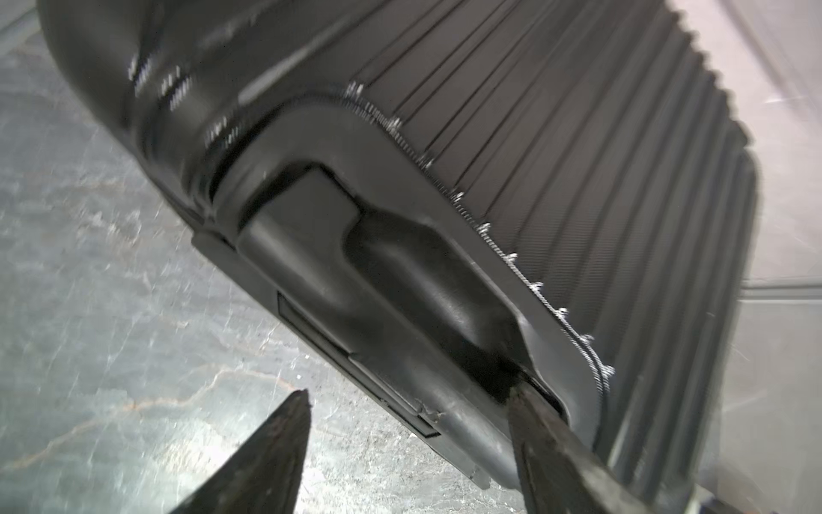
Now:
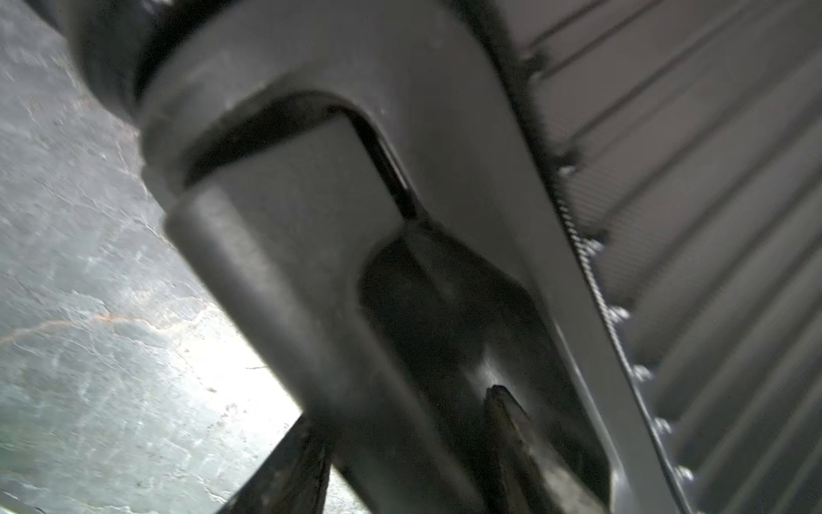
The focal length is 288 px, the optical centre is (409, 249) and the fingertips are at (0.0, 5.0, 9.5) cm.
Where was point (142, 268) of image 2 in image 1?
[156, 352]
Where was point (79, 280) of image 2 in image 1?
[102, 379]
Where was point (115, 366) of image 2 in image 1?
[146, 450]
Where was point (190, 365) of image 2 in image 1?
[214, 427]
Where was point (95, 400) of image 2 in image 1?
[131, 489]
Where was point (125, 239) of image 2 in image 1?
[137, 331]
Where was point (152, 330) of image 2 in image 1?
[174, 405]
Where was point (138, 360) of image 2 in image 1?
[166, 437]
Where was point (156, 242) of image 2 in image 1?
[165, 326]
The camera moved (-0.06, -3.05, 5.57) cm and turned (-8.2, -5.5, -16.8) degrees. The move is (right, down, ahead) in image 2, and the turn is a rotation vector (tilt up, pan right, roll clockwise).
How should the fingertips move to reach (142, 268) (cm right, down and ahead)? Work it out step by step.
In image 1: (156, 352)
Lens distortion: small
Without the rotation = (156, 352) rotated by (8.2, 5.5, 16.8) degrees = (195, 237)
Parallax in x = 195 − 142 = 53 px
Pixels from centre = 195 − 409 = -214 px
Depth = (focal length × move right − pixels from centre × move ahead) ÷ parallax = (288 × (-0.06) − (-214) × 5.57) ÷ 53 = (-17.28 − (-1191.98)) ÷ 53 = 1174.7 ÷ 53 = 22.2 cm
Right of the camera = (x − centre x) × depth ÷ focal length = (142 − 409) × 22.2 ÷ 288 = -20.6 cm
Down from the camera = (y − centre y) × depth ÷ focal length = (268 − 249) × 22.2 ÷ 288 = 1.5 cm
From the fingertips = (right, down, depth) − fingertips = (-20.6, 1.5, 22.2) − (0.0, 5.0, 9.5) = (-20.6, -3.5, 12.7) cm
Between the fingers? no
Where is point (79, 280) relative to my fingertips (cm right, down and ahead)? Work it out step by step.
In image 1: (102, 379)
Lens distortion: small
Without the rotation = (102, 379) rotated by (8.2, 5.5, 16.8) degrees = (148, 246)
Parallax in x = 148 − 79 = 69 px
Pixels from centre = 148 − 409 = -261 px
Depth = (focal length × move right − pixels from centre × move ahead) ÷ parallax = (288 × (-0.06) − (-261) × 5.57) ÷ 69 = (-17.28 − (-1453.77)) ÷ 69 = 1436.49 ÷ 69 = 20.8 cm
Right of the camera ≈ -24.0 cm
Down from the camera ≈ 2.1 cm
From the fingertips = (right, down, depth) − fingertips = (-24.0, 2.1, 20.8) − (0.0, 5.0, 9.5) = (-24.0, -2.9, 11.3) cm
Between the fingers? no
